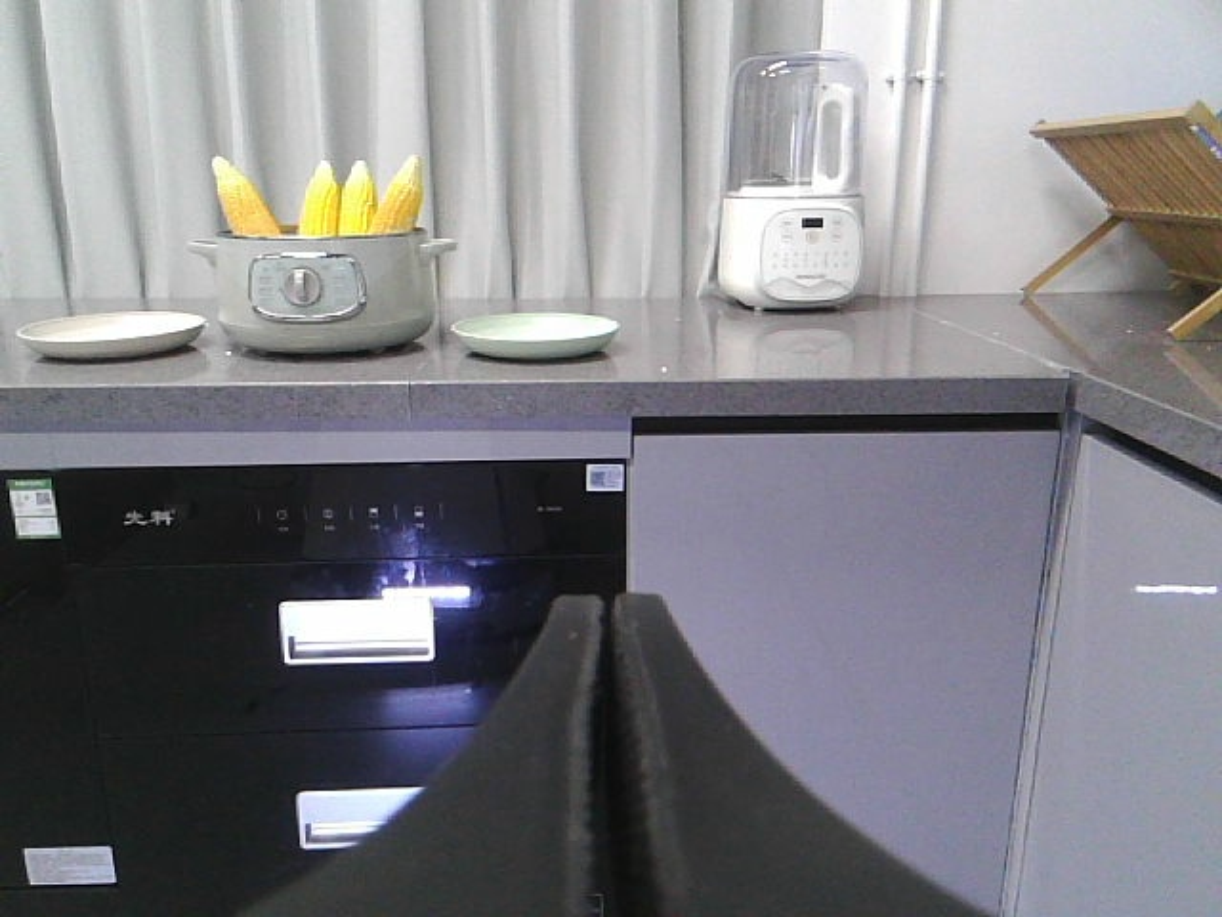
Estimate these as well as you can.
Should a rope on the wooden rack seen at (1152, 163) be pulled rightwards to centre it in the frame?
no
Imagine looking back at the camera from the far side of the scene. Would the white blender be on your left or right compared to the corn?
left
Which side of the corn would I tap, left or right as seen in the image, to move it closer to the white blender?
left
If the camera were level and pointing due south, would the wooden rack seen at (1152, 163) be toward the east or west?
west
